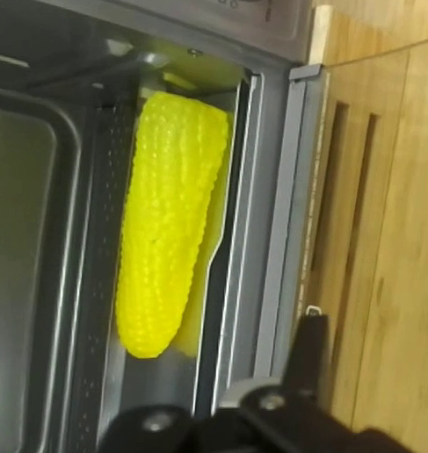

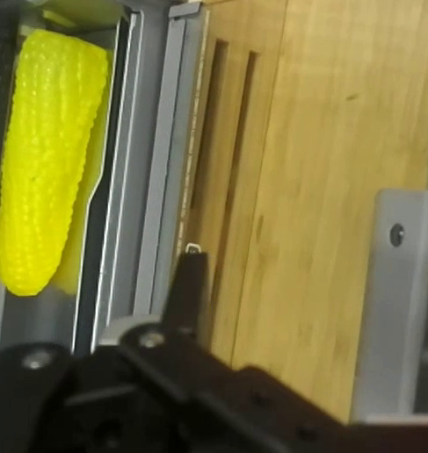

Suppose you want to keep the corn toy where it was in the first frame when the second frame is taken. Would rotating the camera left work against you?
No.
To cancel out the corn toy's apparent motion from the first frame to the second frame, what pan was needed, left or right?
Left.
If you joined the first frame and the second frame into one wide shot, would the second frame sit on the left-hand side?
No.
